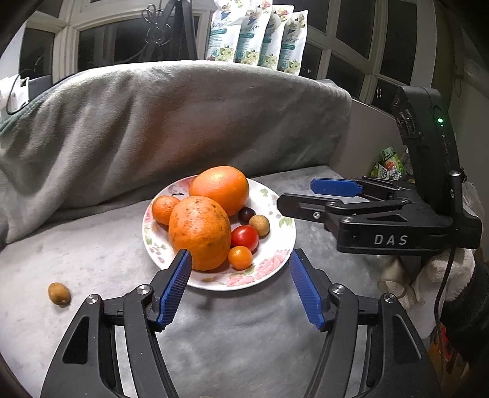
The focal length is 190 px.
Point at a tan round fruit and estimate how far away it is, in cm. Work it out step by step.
Position in the image: (259, 225)
Endpoints: (253, 216), (268, 233)
Apparent span = sqrt((268 - 253)^2 + (233 - 216)^2) = 23 px
Physical span: about 2.8 cm
Depth = focal length * physical span / apparent span = 190 * 2.8 / 23 = 23.1 cm
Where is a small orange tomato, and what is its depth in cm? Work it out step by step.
Position in the image: (240, 258)
Endpoints: (227, 258), (252, 258)
Apparent span = 252 - 227 = 25 px
Physical span: about 2.4 cm
Depth = focal length * physical span / apparent span = 190 * 2.4 / 25 = 18.2 cm
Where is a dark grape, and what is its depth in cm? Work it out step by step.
Position in the image: (246, 214)
Endpoints: (239, 223), (250, 208)
Apparent span = sqrt((250 - 239)^2 + (223 - 208)^2) = 19 px
Physical span: about 2.4 cm
Depth = focal length * physical span / apparent span = 190 * 2.4 / 19 = 24.0 cm
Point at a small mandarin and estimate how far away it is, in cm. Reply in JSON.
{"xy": [163, 208], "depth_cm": 18.9}
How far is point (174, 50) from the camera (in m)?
0.23
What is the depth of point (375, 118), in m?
0.42
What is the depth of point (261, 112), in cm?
26.6
